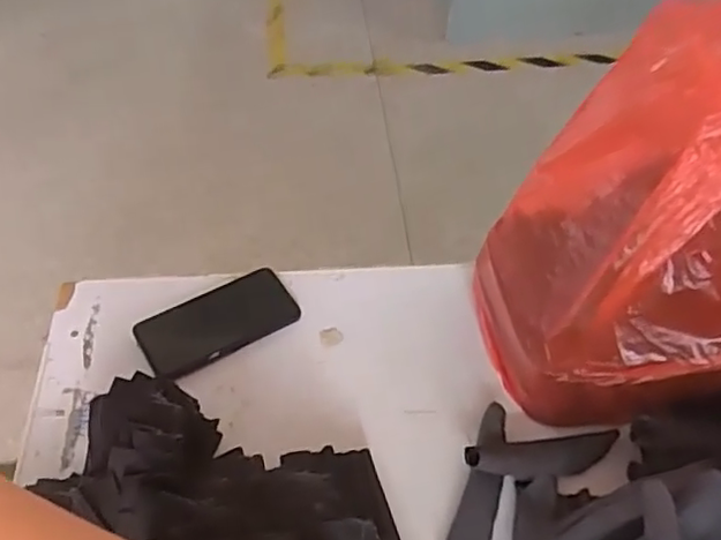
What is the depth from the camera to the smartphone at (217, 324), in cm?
74.1
